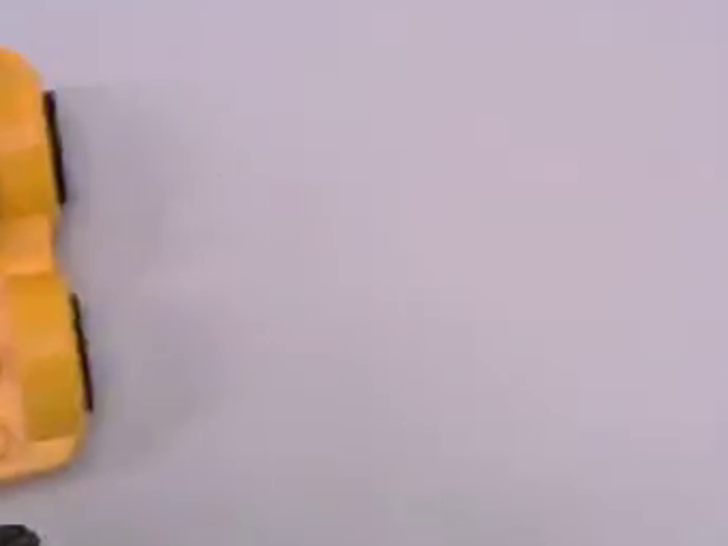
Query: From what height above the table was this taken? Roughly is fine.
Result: Approximately 8 inches
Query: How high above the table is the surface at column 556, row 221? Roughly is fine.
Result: Approximately 0 inches
